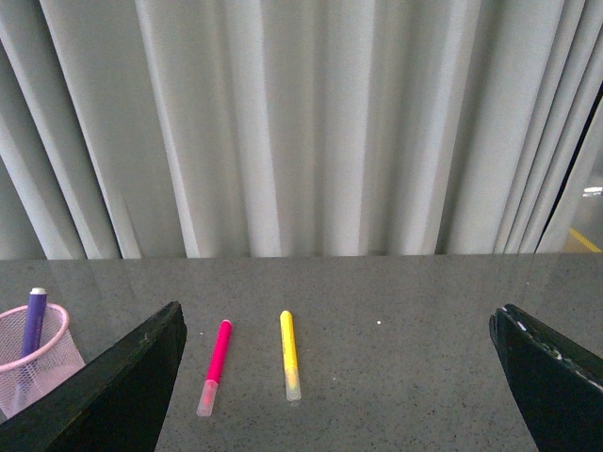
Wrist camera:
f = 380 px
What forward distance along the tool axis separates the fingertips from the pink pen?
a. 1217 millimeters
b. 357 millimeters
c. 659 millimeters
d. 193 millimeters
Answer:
d.
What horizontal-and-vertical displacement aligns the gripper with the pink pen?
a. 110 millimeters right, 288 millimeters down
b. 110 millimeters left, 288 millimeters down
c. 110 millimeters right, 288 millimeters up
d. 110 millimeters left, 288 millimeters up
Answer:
b.
